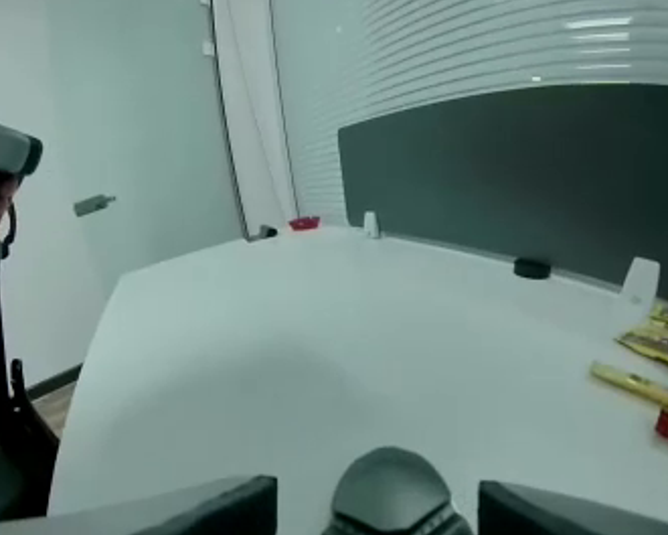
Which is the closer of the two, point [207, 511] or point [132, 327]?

Point [207, 511].

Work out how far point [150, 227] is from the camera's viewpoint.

168.4 cm.

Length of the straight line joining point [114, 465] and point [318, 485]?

16.0 cm.

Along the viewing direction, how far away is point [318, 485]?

14.4 cm.

